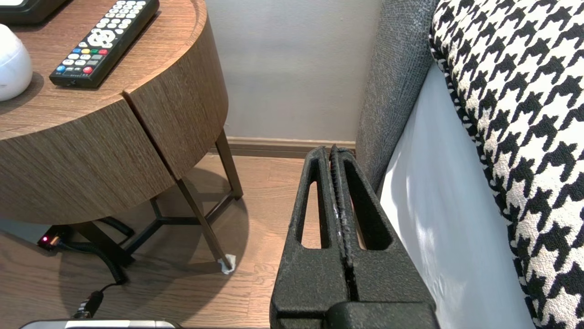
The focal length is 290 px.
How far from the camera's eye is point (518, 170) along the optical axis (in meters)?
0.16

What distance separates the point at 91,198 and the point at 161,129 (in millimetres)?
113

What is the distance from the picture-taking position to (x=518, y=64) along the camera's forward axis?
0.17 m

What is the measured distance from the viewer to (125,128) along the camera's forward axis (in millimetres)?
315

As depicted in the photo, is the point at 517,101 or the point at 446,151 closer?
the point at 517,101

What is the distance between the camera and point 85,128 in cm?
28.7

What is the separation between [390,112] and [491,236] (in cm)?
23.1

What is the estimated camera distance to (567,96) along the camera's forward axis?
137mm

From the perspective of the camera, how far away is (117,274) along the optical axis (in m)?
0.70

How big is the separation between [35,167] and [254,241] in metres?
0.53

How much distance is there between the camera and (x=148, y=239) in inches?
30.30

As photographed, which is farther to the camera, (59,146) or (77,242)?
(77,242)

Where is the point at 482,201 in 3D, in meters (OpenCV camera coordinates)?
(0.152, 0.029, 0.234)

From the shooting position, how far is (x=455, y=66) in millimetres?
217

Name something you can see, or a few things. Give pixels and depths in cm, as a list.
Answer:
- bed [438, 228]: 30.5 cm

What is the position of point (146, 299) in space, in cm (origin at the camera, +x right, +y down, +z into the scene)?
(-33.6, 30.9, 67.1)

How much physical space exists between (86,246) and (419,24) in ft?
2.79

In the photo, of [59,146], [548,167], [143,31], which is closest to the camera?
[548,167]
